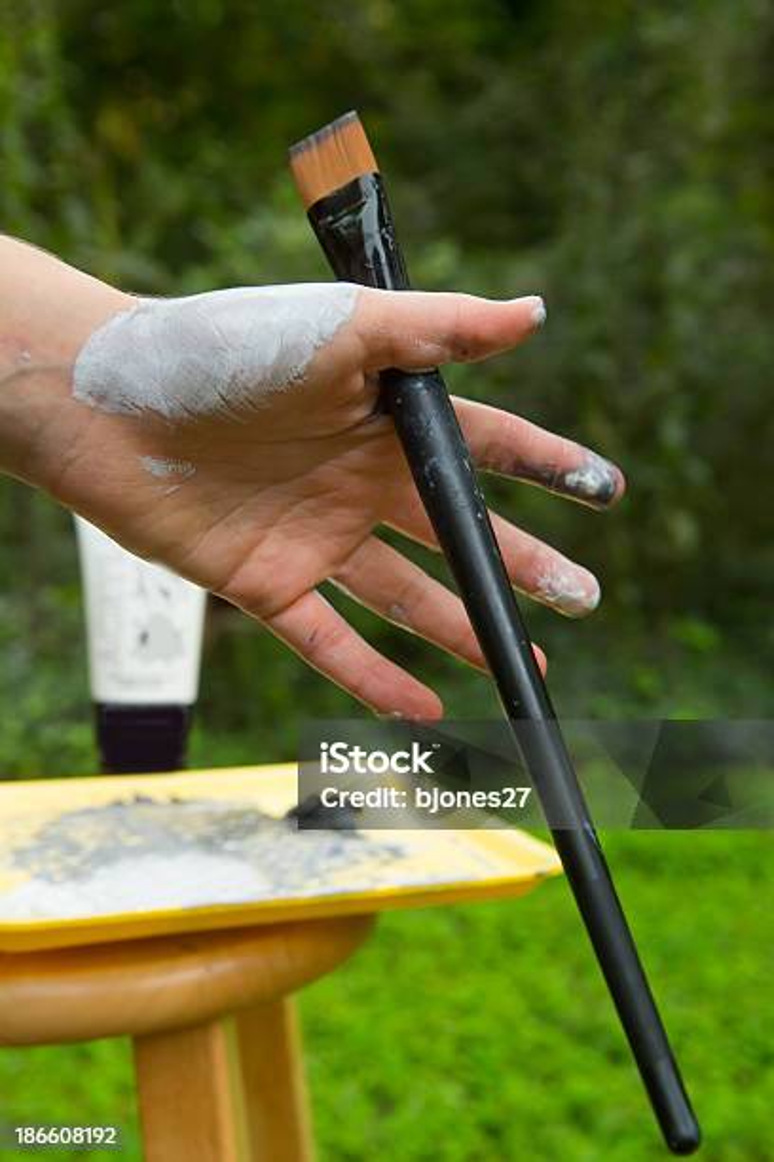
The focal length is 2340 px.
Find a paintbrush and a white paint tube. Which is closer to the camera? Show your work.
Paintbrush: pixel (488, 591), depth ≈ 63.0 cm
White paint tube: pixel (139, 654), depth ≈ 89.6 cm
Comparison: 63.0 < 89.6
Closer: paintbrush
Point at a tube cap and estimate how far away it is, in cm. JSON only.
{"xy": [141, 737], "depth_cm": 89.8}
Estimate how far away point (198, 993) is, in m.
0.673
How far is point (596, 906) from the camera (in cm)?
60.0
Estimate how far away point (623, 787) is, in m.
0.734
